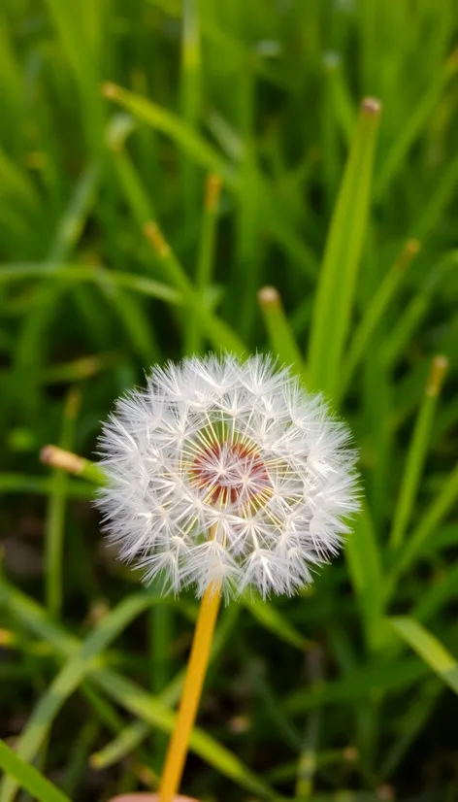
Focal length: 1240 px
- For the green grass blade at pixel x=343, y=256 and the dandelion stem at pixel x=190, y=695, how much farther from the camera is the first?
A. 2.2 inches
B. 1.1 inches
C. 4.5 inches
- A
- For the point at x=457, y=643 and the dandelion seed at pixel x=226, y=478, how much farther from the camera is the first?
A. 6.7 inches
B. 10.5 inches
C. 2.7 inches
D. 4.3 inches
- D
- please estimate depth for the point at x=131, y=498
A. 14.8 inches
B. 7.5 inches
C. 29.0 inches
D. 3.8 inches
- B
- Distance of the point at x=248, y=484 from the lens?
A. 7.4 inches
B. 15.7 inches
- A
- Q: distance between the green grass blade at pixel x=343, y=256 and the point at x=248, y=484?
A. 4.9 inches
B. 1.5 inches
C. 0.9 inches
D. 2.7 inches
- D
